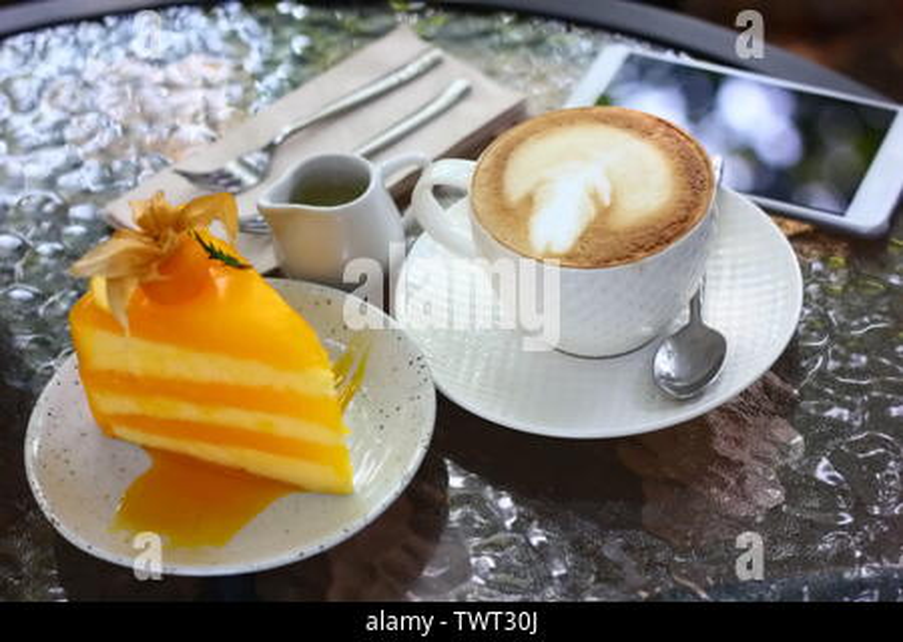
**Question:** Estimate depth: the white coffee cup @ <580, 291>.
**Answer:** That's 64.9 cm.

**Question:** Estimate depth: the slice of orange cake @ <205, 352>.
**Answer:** That's 65.2 cm.

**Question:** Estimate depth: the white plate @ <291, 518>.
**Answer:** That's 64.5 cm.

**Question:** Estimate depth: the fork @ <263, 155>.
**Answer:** That's 79.1 cm.

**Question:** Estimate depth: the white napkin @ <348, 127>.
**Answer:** That's 80.5 cm.

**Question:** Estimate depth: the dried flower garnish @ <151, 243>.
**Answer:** That's 64.4 cm.

